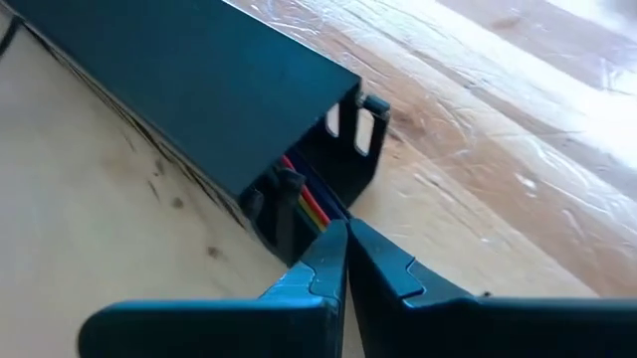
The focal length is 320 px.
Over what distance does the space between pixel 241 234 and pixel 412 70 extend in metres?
0.118

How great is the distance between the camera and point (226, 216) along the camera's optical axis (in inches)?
5.19

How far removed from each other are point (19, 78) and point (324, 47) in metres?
0.167

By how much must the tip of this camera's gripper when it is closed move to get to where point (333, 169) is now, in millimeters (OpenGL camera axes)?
(-3, 23, -28)

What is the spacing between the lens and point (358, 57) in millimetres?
171

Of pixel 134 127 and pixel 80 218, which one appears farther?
pixel 134 127

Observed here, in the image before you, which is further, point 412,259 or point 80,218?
point 80,218

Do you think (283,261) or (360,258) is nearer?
(360,258)

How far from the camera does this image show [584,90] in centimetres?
15.5

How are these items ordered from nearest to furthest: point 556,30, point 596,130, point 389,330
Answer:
point 389,330 < point 596,130 < point 556,30

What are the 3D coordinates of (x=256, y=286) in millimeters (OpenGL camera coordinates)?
(-22, -39, -118)

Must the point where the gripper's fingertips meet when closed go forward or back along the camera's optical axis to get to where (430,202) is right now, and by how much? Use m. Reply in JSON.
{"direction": "forward", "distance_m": 0.022}

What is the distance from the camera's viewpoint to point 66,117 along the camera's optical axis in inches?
6.26

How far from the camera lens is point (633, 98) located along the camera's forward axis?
152 mm

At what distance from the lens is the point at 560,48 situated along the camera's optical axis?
16.9 centimetres

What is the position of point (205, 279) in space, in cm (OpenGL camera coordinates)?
(-4.2, -3.7, -12.0)

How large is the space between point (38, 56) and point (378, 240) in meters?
0.217

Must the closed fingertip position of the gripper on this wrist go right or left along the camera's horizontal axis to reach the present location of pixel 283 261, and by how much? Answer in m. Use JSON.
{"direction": "left", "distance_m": 0.023}

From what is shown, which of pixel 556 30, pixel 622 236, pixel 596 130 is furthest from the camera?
pixel 556 30

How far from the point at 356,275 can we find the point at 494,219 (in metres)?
0.073

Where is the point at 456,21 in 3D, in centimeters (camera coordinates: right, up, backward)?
(8.0, 9.0, -18.2)

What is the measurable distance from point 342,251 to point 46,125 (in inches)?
6.56

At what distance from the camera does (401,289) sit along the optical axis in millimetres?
60

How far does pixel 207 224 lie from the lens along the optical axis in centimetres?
13.0

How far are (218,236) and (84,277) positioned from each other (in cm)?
5.3

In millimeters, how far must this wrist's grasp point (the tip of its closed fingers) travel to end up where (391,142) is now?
55

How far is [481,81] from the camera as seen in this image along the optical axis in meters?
0.160
